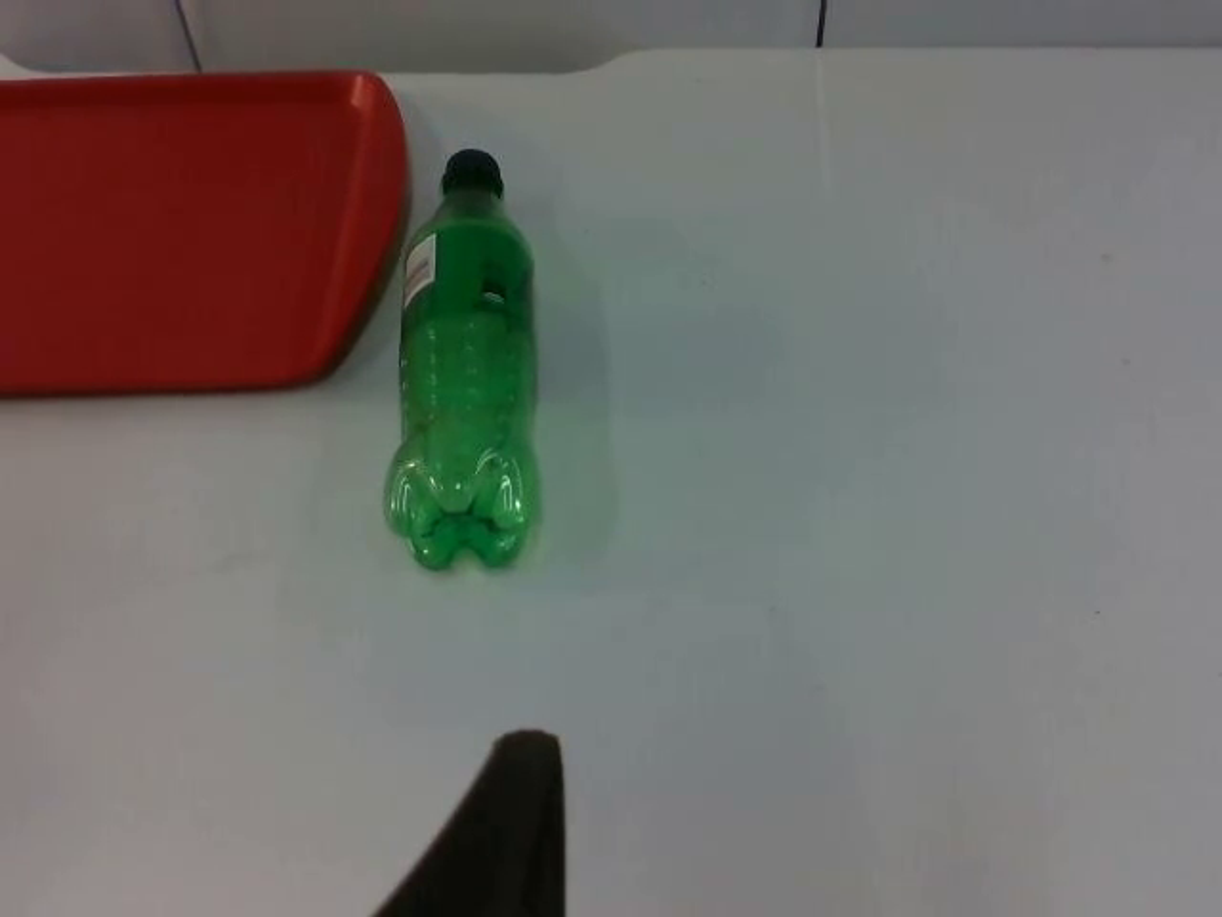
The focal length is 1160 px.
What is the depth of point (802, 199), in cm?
63.0
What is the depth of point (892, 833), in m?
0.404
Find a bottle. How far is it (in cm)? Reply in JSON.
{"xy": [464, 478], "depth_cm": 45.0}
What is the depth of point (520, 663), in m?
0.451
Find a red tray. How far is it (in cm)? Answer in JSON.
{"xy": [197, 224], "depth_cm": 62.4}
